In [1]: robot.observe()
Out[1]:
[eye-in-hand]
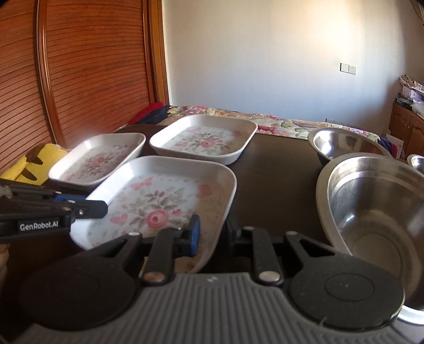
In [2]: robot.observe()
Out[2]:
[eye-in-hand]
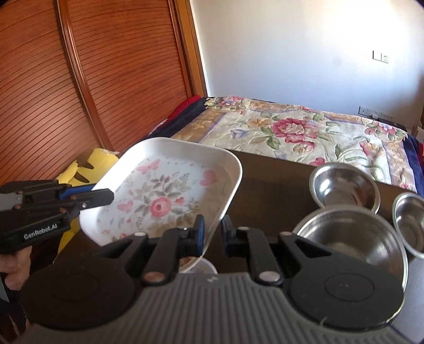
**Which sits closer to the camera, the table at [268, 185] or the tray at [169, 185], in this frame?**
tray

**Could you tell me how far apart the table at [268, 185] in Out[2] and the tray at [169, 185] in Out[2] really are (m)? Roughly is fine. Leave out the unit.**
0.2

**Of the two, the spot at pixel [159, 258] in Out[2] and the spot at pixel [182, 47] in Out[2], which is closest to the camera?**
spot at pixel [159, 258] in Out[2]

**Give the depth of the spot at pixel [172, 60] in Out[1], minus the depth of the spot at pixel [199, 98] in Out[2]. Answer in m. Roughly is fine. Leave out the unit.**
0.6

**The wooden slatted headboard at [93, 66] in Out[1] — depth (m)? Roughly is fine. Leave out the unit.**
0.7

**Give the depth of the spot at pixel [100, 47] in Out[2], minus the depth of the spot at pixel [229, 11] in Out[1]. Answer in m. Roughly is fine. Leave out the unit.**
-0.8

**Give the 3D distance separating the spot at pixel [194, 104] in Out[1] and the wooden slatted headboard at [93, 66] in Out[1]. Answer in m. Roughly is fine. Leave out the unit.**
1.5

